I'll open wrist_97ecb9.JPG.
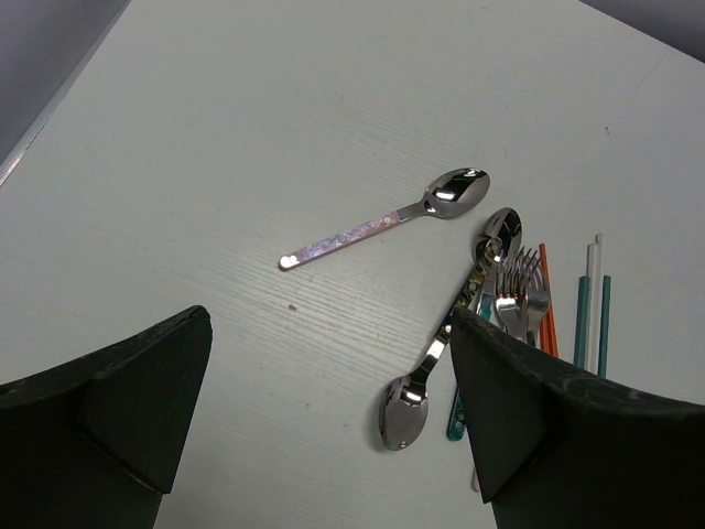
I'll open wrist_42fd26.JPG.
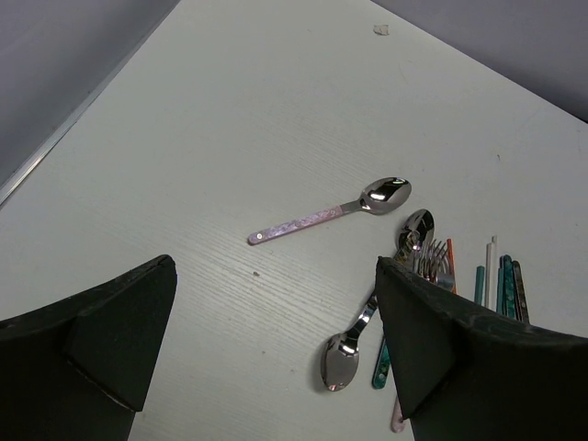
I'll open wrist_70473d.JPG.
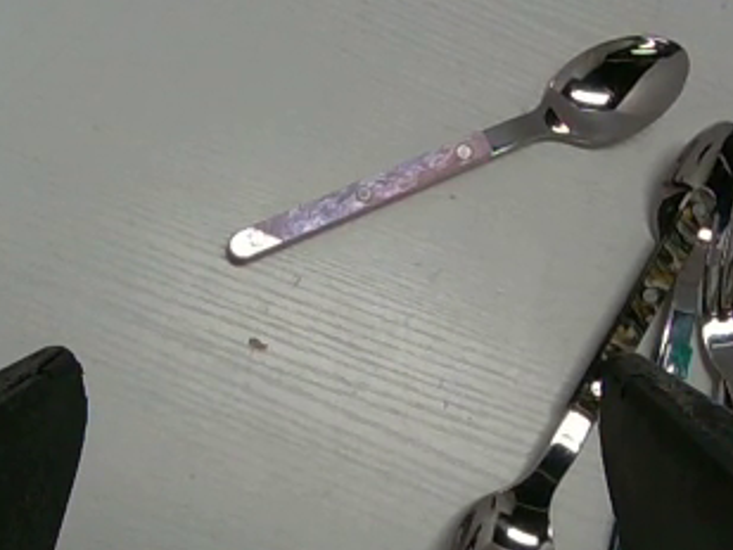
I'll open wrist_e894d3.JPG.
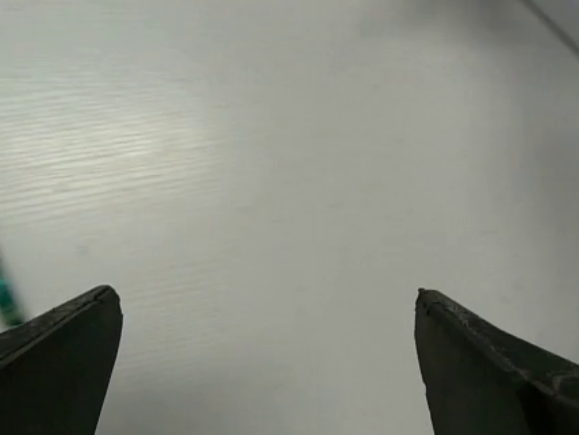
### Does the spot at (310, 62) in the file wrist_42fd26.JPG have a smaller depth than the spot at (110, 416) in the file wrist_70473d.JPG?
no

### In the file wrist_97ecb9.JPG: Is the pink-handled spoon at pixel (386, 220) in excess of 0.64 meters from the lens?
no

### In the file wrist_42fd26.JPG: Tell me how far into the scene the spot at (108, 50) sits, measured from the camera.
~0.434 meters

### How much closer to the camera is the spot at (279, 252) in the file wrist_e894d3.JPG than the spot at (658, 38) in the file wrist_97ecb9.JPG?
0.210 meters

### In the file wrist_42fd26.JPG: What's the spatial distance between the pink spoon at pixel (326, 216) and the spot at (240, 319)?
~0.151 meters

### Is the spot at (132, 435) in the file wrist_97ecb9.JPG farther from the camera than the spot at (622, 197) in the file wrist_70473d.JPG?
no

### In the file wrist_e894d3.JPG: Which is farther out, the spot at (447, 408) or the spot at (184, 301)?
the spot at (184, 301)

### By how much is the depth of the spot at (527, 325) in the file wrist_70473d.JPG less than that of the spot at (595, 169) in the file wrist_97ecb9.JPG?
0.086 meters

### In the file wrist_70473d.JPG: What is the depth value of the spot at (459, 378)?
~0.368 meters

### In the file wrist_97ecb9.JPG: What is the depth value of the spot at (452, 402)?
~0.366 meters

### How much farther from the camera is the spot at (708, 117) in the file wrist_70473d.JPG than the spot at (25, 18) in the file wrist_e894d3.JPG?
0.116 meters

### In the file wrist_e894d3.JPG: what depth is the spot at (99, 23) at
~0.318 meters

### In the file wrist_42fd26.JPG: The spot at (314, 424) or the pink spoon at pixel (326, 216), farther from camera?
the pink spoon at pixel (326, 216)

